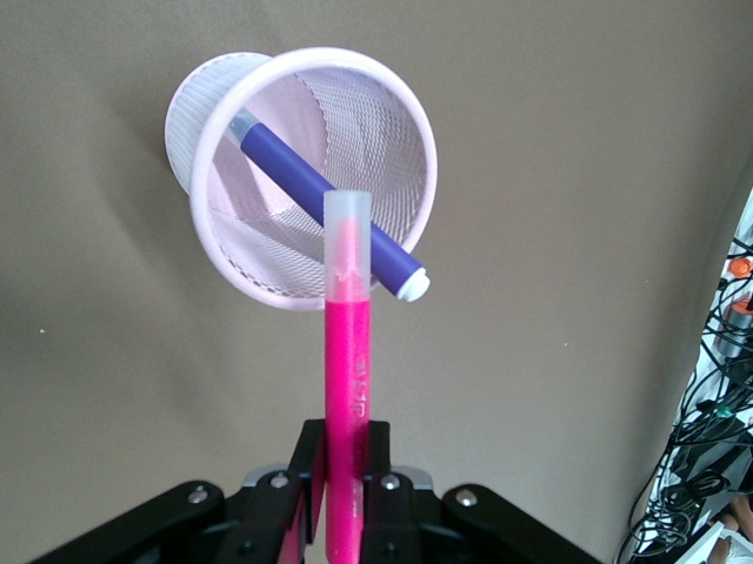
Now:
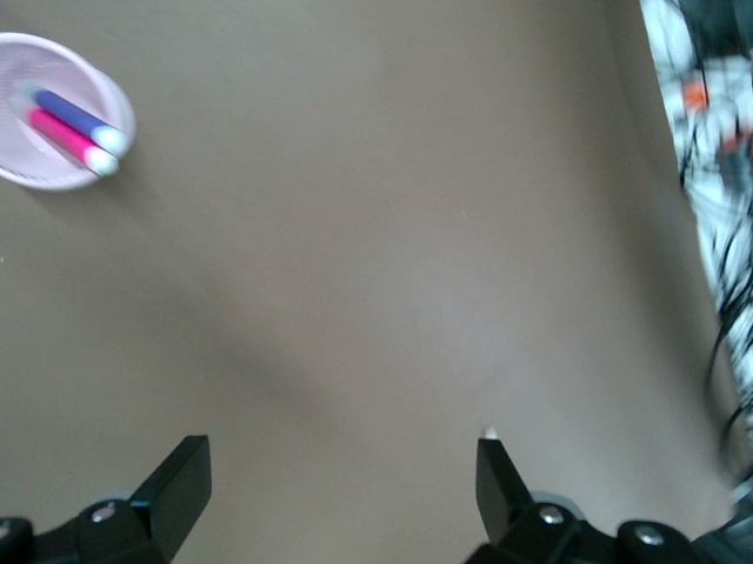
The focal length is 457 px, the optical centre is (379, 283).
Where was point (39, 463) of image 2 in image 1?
out of view
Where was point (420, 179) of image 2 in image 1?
[552, 299]
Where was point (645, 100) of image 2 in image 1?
[715, 260]
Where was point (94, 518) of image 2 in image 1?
on the gripper
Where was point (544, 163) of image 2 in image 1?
[637, 301]
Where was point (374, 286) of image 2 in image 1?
[468, 403]
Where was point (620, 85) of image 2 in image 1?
[709, 243]
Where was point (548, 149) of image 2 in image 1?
[645, 289]
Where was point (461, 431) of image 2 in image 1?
hidden
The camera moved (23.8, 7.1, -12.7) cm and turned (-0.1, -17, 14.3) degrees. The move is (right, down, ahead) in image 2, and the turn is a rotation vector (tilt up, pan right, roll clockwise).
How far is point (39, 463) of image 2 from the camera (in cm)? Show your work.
In image 1: out of view, so can't triangulate
Depth ≈ 44.6 cm
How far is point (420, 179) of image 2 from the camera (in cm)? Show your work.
In image 1: (552, 299)
Lens distortion: small
Without the rotation = (552, 299) rotated by (0.1, 17, -14.3) degrees = (729, 231)
Shift in x = 729 - 420 = 309 px
Pixels from centre = 729 - 379 = 350 px
Depth = (focal length × move right - pixels from centre × move ahead) / shift = (457 × 23.8 - 350 × (-12.7)) / 309 = (10876.6 - (-4445)) / 309 = 15321.6 / 309 = 49.6 cm
